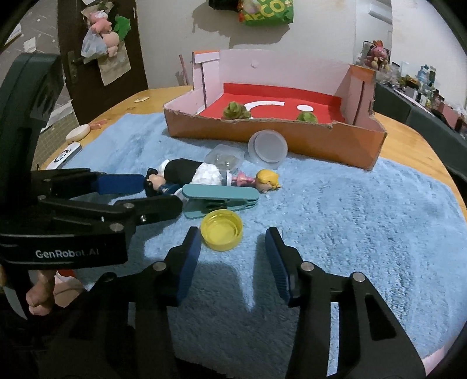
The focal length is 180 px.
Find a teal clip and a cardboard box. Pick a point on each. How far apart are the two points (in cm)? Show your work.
Teal clip: pixel (205, 198), depth ≈ 13.1 cm
Cardboard box: pixel (339, 91), depth ≈ 26.6 cm
Difference across the image ≈ 29.8 cm
Depth difference = 26.6 - 13.1 = 13.5 cm
Straight-line distance = √(difference across the image² + depth difference²) = √(29.8² + 13.5²) = 32.7 cm
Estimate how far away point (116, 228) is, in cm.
7.3
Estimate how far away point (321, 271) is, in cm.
6.9
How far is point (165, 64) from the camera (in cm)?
120.6
